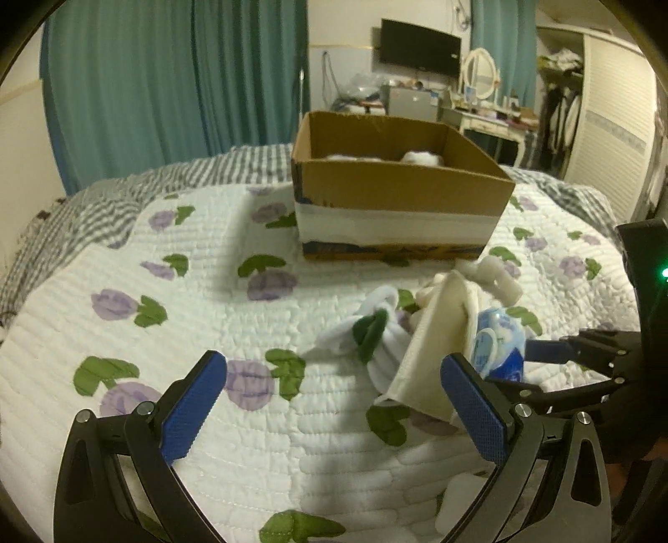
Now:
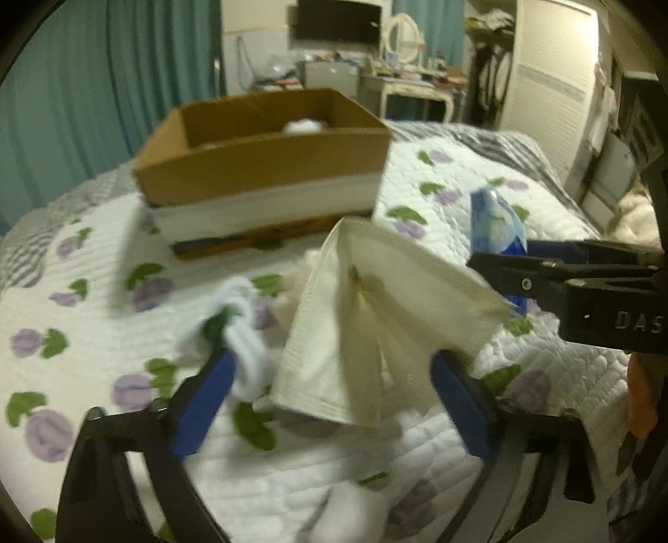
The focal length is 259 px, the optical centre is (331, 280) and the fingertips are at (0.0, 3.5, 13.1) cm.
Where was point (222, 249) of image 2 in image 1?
[353, 257]
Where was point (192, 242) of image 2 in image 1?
[329, 245]
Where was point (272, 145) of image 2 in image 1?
[420, 172]
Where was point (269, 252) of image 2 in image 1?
[397, 269]
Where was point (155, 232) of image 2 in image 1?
[272, 227]
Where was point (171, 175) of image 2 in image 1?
[329, 176]
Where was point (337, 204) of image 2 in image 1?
[460, 237]
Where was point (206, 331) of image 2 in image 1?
[355, 330]
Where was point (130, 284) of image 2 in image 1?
[244, 271]
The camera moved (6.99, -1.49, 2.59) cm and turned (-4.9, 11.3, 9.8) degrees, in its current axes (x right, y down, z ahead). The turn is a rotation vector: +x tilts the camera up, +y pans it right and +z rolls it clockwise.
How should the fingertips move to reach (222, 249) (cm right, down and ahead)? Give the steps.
Match in image 1: (353, 257)
Lens distortion: too large to triangulate
Depth by eye: about 23.4 cm
Right of the camera: about -10.6 cm
Down from the camera: about -3.0 cm
From the fingertips = (right, down, depth) - fingertips = (-10.6, -3.0, 23.4) - (0.0, 3.5, 13.1) = (-10.6, -6.5, 10.3) cm
Between the fingers? no
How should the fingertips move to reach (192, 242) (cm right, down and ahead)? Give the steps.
Match in image 1: (329, 245)
Lens distortion: too large to triangulate
Depth by eye: about 21.3 cm
Right of the camera: about -12.9 cm
Down from the camera: about -3.5 cm
From the fingertips = (right, down, depth) - fingertips = (-12.9, -3.5, 21.3) - (0.0, 3.5, 13.1) = (-12.9, -7.0, 8.2) cm
Between the fingers? no
